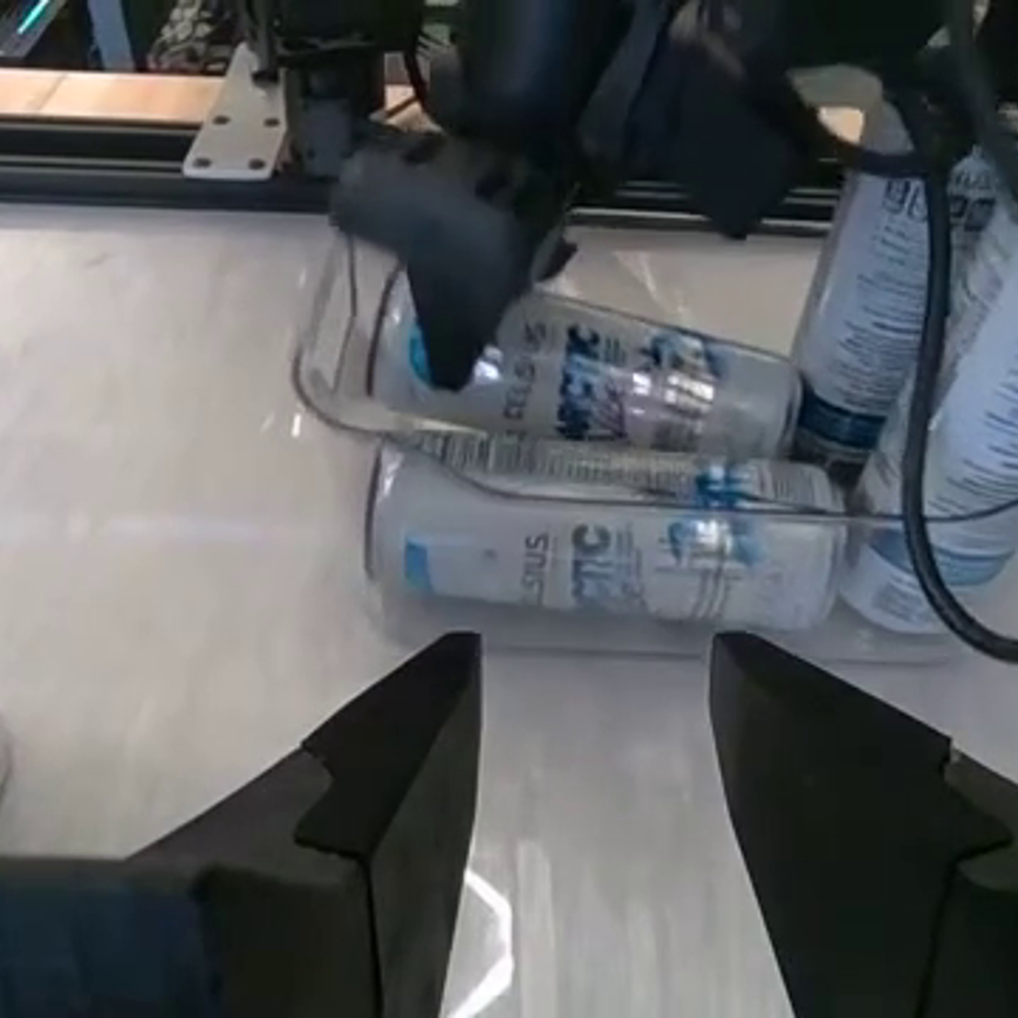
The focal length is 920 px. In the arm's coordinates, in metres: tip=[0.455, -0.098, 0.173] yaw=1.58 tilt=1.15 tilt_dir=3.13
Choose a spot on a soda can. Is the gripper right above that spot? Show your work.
Soda can: pixel (592, 377)
Where the gripper would land: below the picture
Gap right in the picture ~ 0.016 m
Gap up in the picture ~ 0.191 m
Picture right, in the arm's axes = (cos(yaw), sin(yaw)) = (cos(1.58), sin(1.58)) = (-0.009, 1.000)
Picture up, in the arm's axes = (-sin(yaw), cos(yaw)) = (-1.000, -0.009)
Move = gap right * picture right + gap up * picture up = 0.016 * (-0.009, 1.000) + 0.191 * (-1.000, -0.009) = (-0.191, 0.014) m
Goal = tip + move = (0.455, -0.098) + (-0.191, 0.014) = (0.264, -0.084) m
Length of the move = sqrt((-0.191)**2 + 0.014**2) = 0.192 m
Lined up (within 0.02 m)? 0.192 >= 0.02, so no
